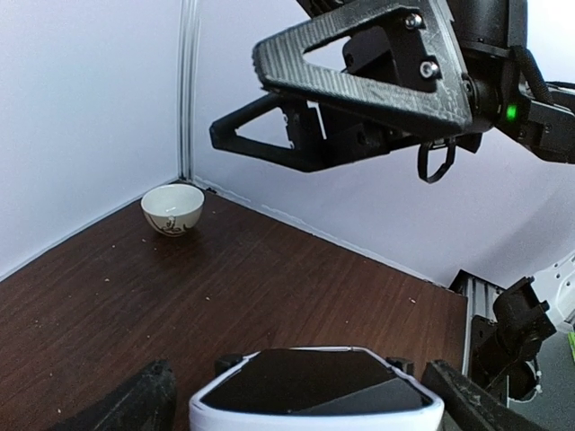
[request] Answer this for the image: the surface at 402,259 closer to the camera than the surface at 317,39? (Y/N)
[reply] N
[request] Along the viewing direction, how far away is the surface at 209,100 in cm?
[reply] 65.2
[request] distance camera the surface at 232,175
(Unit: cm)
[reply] 71.8
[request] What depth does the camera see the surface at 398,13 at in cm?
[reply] 9.2
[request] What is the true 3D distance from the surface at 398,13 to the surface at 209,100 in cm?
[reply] 64.6
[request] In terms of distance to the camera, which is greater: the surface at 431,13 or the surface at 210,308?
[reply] surface at 210,308
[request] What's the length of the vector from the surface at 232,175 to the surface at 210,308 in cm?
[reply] 38.9
